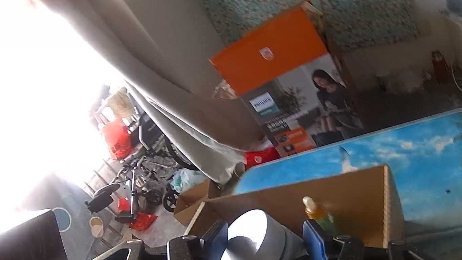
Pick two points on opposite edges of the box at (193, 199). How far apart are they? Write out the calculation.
Physical span: about 35.0 cm
Endpoints: (175, 218), (213, 181)
Apparent span = sqrt((213 - 175)^2 + (218 - 181)^2) = 53 px
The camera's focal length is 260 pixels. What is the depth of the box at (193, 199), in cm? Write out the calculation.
Distance from the camera = focal length * physical span / apparent span = 260 * 35.0 / 53 = 171.7 cm
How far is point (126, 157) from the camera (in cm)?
185.2
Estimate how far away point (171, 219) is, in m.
1.79
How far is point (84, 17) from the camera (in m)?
0.99
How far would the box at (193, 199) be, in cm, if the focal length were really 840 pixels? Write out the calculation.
Distance from the camera = focal length * physical span / apparent span = 840 * 35.0 / 53 = 554.7 cm
